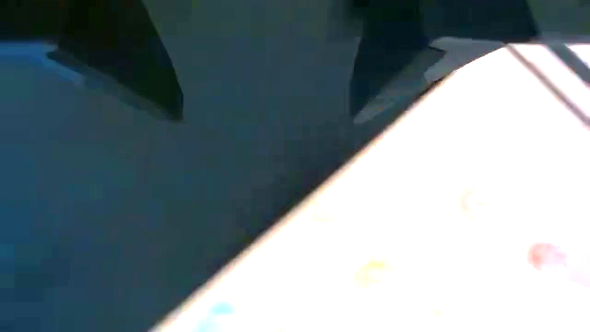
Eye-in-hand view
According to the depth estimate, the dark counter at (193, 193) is 23.1 centimeters from the camera.
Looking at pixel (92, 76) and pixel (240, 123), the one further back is pixel (240, 123).
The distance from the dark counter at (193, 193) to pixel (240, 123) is 6.5 centimeters.
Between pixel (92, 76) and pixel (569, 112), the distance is 28.8 centimeters.
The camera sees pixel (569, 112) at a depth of 21.5 centimeters.
